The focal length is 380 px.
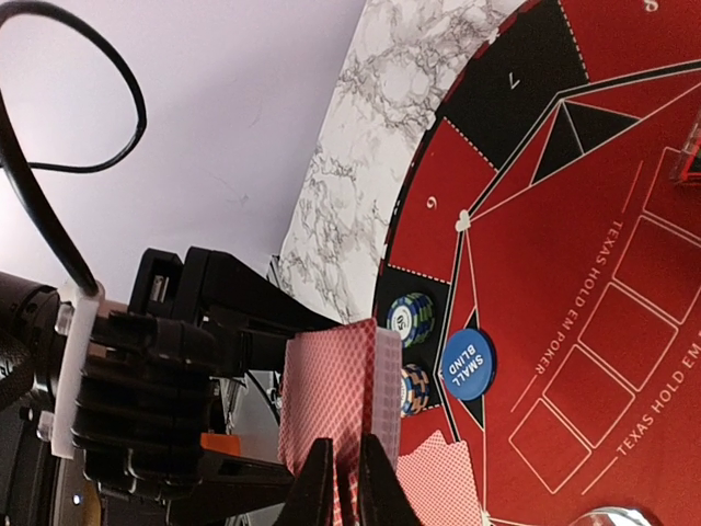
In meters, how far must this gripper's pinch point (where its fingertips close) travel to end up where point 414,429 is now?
0.205

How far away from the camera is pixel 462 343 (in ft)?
0.793

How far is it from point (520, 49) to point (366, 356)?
24.8 cm

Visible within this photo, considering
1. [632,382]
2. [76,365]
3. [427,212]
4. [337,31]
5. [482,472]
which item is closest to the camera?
[76,365]

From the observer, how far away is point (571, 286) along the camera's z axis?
0.585 feet

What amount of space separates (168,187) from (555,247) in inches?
23.21

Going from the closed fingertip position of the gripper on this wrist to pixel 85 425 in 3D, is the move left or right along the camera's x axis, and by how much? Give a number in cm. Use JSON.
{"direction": "left", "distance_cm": 4.3}

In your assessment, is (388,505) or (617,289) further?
(617,289)

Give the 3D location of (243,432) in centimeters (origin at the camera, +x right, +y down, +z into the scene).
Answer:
(-21.5, 37.9, 75.7)

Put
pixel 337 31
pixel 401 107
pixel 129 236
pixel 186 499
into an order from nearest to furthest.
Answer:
pixel 186 499
pixel 401 107
pixel 337 31
pixel 129 236

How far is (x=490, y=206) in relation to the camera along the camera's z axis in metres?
0.243

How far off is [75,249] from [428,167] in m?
0.290

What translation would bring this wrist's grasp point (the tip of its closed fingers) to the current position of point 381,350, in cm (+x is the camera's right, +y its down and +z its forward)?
(1.0, -2.7, 1.0)

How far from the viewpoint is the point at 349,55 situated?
52.3 cm

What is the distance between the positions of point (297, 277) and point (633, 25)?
0.516 meters

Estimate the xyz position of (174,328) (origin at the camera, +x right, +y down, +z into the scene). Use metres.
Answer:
(-0.031, 0.012, 0.064)

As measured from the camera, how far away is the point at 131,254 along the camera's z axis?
63.3cm

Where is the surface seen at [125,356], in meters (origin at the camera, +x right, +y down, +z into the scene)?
(-0.041, 0.018, 0.062)

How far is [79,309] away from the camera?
6.7 cm

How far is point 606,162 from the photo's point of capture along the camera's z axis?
16.4 centimetres

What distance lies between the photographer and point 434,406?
260 mm

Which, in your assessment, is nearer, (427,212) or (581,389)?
(581,389)

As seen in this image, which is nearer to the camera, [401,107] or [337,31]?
[401,107]

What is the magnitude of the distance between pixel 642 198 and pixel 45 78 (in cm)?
71.3

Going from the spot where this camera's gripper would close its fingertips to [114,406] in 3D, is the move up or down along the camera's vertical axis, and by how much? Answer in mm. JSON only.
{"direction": "up", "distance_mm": 28}

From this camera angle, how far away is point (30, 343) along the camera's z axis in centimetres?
11.7

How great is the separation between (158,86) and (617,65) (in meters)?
0.578
